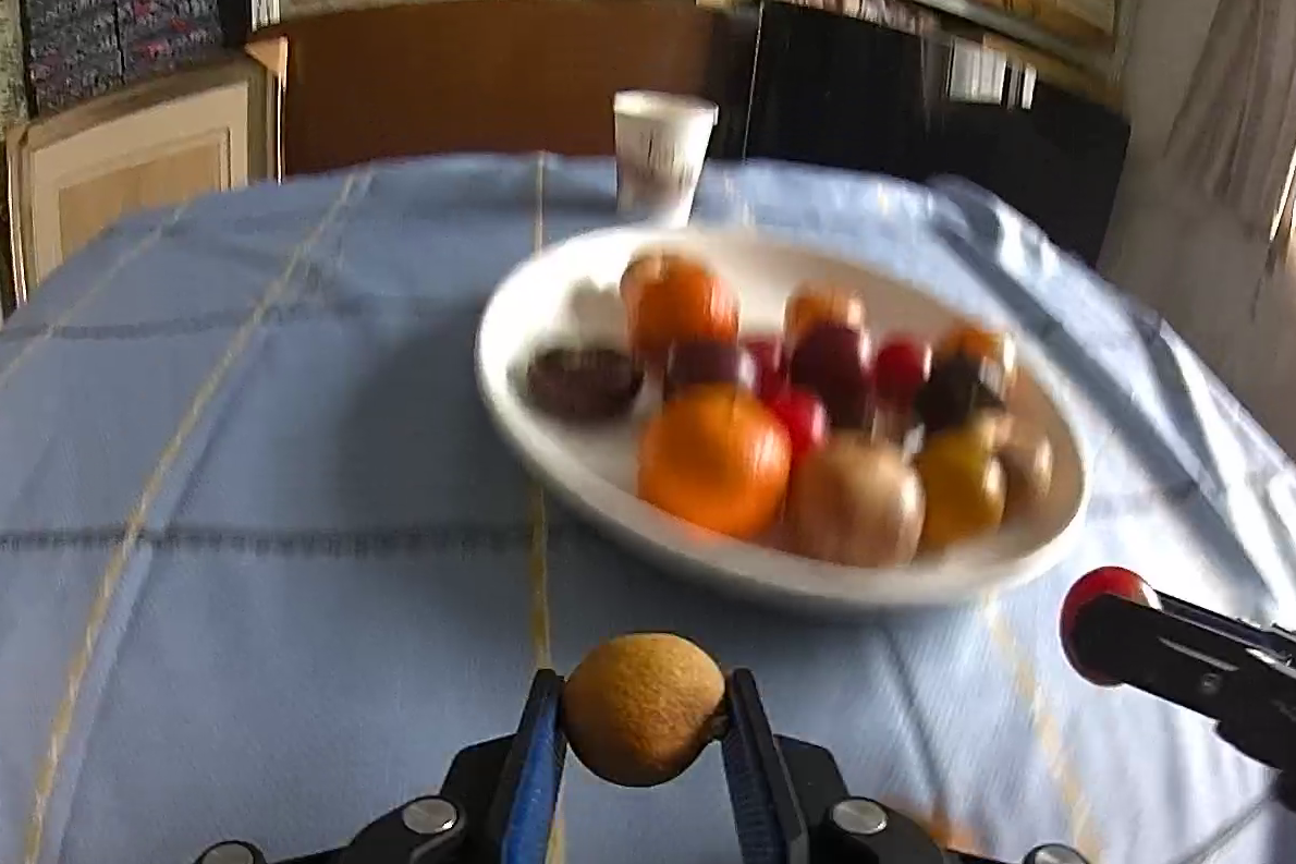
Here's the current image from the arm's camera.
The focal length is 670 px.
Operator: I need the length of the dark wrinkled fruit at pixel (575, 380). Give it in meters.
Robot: Around 0.043 meters
